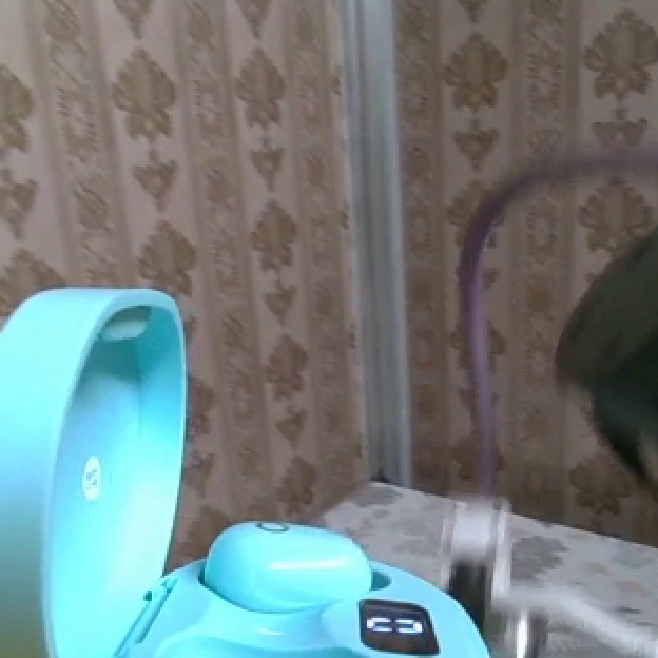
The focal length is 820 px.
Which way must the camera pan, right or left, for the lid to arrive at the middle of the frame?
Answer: Left.
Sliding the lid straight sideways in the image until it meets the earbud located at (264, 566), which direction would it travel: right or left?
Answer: Right.
